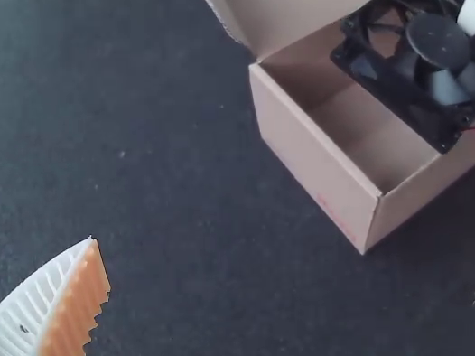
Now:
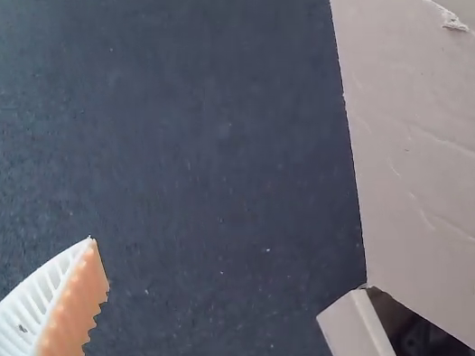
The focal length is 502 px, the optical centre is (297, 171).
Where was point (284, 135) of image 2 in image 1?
[221, 45]
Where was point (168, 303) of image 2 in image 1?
[163, 153]
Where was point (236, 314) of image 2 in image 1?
[208, 147]
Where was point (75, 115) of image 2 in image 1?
[86, 73]
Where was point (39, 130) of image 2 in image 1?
[64, 89]
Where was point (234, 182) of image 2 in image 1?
[194, 77]
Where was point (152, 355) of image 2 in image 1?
[157, 188]
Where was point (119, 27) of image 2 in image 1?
[104, 21]
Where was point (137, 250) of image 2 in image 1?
[139, 130]
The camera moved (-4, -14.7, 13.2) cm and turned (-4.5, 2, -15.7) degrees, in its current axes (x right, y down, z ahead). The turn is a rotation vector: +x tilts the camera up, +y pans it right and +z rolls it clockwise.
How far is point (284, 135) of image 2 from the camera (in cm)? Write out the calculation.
In image 1: (221, 45)
Lens distortion: too large to triangulate
Depth by eye ~ 30.7 cm
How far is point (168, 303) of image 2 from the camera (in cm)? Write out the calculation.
In image 1: (163, 153)
Lens distortion: too large to triangulate
Depth by eye ~ 25.6 cm
